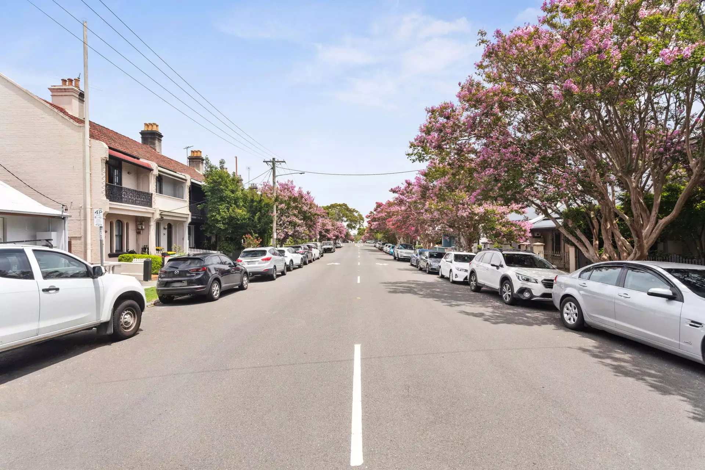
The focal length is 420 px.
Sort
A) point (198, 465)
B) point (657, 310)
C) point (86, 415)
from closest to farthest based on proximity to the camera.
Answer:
point (198, 465)
point (86, 415)
point (657, 310)

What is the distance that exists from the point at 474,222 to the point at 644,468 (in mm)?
24423

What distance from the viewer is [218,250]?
101 ft

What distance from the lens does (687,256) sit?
48.5ft

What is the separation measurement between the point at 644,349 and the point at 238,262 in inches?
590

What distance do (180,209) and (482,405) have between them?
2586cm

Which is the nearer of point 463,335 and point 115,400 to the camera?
point 115,400

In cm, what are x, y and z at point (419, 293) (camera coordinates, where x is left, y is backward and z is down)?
(-221, -1386, 196)

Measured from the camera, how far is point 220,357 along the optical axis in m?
6.27

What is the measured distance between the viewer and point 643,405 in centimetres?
447

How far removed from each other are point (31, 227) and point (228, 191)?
1263cm

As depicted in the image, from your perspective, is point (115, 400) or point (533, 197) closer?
point (115, 400)

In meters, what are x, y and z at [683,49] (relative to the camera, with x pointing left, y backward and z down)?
(-6.80, -8.57, -3.81)

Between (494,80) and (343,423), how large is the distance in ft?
38.4

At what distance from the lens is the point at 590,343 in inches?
282

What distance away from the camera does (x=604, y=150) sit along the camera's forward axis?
38.5ft

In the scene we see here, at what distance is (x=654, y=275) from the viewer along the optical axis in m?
6.64

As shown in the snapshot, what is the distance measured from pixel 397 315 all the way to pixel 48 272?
669cm

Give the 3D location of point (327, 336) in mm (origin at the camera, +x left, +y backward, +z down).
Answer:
(452, -7488, 1823)

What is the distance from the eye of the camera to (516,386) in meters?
4.99

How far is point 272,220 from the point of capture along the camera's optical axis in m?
30.6

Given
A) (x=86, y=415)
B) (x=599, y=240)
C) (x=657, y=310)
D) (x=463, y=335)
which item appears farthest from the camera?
(x=599, y=240)

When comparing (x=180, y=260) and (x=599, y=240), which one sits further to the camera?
(x=599, y=240)
